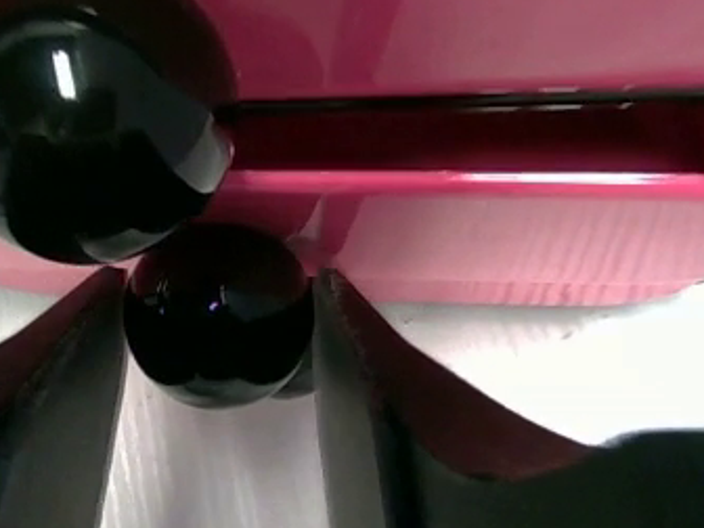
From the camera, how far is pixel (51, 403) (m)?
Somewhere near 0.089 m.
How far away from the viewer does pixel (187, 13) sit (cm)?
Around 7.8 cm.
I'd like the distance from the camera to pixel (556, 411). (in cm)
Roughly 21.4 cm from the viewpoint.
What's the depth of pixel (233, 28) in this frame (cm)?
Estimated at 8.7 cm.
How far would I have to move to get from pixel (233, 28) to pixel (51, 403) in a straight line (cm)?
4.6 cm or so.
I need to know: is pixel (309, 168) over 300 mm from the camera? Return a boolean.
false
